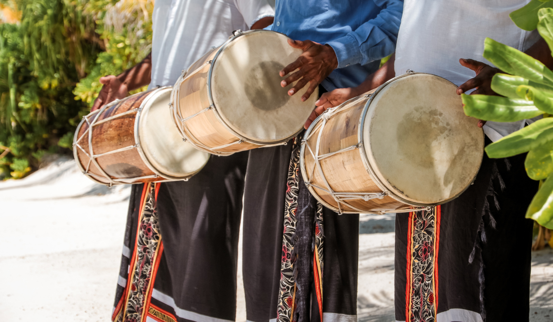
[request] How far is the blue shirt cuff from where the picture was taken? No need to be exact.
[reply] It's roughly 1.9 meters from the lens.
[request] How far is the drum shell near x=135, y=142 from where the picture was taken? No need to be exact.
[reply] It's roughly 2.2 meters from the lens.
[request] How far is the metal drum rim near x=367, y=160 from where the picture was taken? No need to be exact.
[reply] It's roughly 1.6 meters from the lens.
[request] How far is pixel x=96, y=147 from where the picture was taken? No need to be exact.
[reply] It's roughly 2.3 meters from the lens.
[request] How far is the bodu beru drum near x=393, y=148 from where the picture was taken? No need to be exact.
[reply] It's roughly 1.6 meters from the lens.
